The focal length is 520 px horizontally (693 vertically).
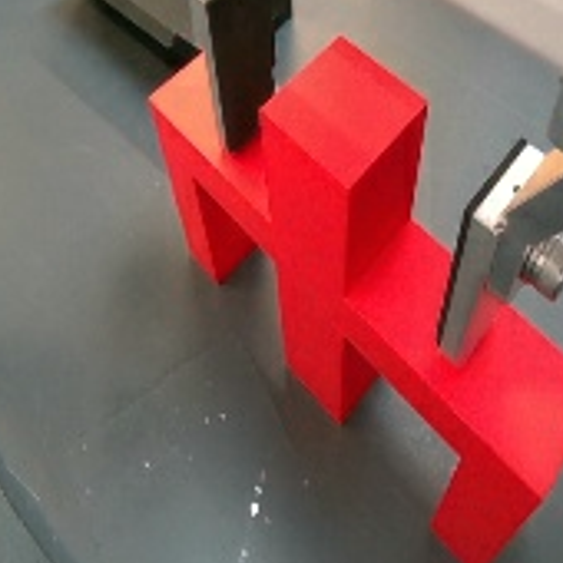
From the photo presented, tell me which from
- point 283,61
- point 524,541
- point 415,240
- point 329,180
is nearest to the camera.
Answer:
point 329,180

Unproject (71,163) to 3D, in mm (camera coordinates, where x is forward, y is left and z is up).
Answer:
(274, 107, 45)

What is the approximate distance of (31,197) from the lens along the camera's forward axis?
266 mm

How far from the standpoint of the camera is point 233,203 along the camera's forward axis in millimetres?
176

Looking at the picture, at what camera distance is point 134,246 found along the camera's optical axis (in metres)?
0.25

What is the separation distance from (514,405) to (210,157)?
0.11 metres

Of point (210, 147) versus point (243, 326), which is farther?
point (243, 326)

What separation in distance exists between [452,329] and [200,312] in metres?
0.12

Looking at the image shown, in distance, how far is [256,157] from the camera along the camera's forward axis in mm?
175

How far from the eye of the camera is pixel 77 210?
260mm

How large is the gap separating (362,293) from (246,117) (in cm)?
6.6

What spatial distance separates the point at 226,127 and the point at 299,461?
0.313ft

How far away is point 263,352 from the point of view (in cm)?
21.7

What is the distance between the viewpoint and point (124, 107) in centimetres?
28.9

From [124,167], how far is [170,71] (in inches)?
2.25

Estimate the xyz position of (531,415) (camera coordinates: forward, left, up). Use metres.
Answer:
(0.125, -0.063, -0.025)

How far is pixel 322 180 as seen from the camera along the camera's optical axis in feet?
0.41

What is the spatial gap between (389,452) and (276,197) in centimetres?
9.2

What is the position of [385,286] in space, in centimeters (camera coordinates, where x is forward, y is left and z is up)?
(14.6, -3.0, -0.1)

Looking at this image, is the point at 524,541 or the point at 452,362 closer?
the point at 452,362

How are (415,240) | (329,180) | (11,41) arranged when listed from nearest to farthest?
1. (329,180)
2. (415,240)
3. (11,41)

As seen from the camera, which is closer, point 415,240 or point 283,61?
point 415,240

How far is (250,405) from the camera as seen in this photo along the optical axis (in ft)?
0.68
